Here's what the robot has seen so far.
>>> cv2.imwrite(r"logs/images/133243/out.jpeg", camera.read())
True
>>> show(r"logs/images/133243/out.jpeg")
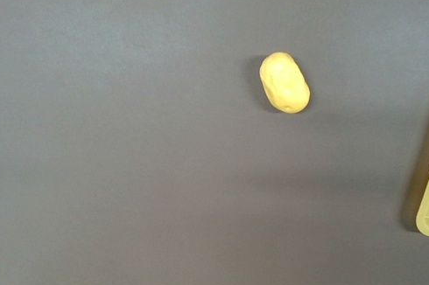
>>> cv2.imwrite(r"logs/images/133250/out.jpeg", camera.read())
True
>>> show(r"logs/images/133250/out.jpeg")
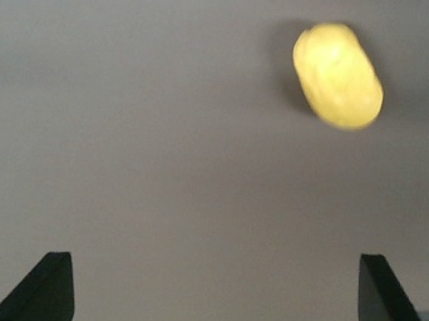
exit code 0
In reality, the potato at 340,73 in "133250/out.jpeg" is 0.06 m wide.
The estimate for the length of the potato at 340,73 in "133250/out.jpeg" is 0.09 m.
